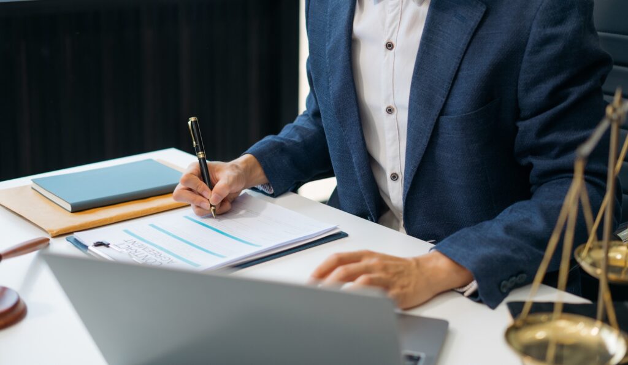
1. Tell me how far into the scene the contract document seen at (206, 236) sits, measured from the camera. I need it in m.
1.30 m
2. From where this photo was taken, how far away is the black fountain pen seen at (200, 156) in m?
1.40 m
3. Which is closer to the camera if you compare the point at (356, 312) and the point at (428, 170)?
the point at (356, 312)
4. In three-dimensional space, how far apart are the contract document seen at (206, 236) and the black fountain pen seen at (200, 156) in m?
0.14 m
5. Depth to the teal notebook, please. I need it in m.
1.46 m
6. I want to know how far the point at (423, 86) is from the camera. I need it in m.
1.35 m
